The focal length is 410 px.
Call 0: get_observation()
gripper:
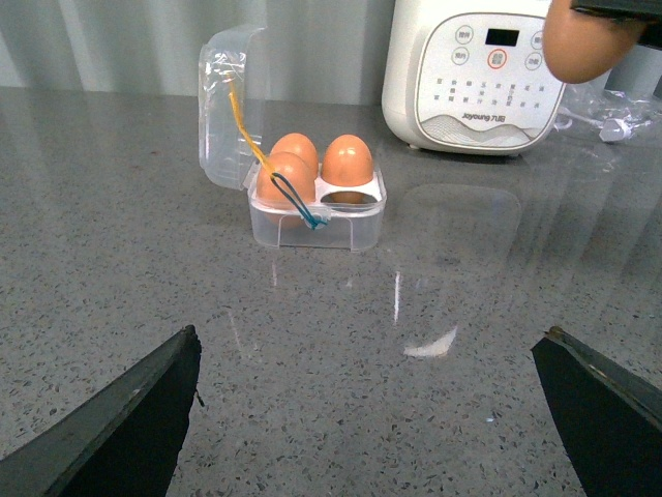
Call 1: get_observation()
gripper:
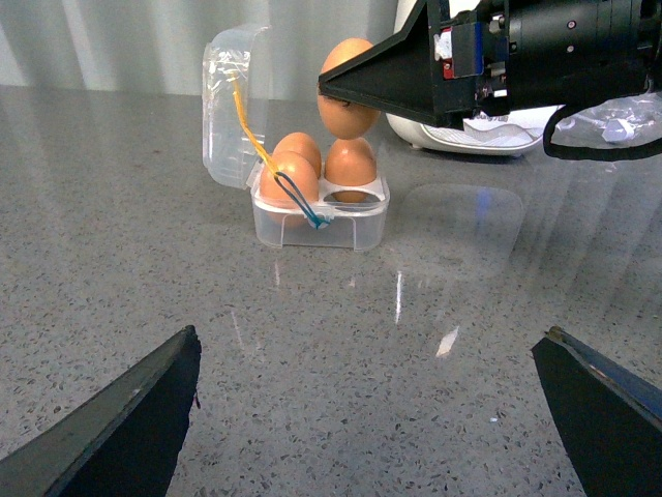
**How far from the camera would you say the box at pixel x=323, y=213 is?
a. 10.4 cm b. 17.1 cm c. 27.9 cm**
c. 27.9 cm

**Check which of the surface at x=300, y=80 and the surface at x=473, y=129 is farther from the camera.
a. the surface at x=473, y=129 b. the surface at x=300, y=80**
b. the surface at x=300, y=80

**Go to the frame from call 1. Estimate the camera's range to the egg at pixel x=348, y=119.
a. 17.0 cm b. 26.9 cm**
b. 26.9 cm

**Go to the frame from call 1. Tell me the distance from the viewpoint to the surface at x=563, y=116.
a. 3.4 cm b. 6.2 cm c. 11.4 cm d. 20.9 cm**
d. 20.9 cm

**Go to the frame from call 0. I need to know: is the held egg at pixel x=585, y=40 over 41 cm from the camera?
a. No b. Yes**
a. No

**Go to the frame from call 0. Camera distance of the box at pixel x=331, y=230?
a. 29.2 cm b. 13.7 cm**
a. 29.2 cm

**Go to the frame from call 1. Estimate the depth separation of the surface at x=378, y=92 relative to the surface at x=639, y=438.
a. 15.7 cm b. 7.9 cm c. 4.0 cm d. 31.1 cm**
a. 15.7 cm

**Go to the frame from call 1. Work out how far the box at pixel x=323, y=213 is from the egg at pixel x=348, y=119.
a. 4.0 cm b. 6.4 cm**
b. 6.4 cm

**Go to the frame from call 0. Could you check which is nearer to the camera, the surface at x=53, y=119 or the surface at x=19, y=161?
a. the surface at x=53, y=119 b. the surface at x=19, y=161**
b. the surface at x=19, y=161

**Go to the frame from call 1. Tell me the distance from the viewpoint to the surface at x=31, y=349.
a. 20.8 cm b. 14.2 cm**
a. 20.8 cm

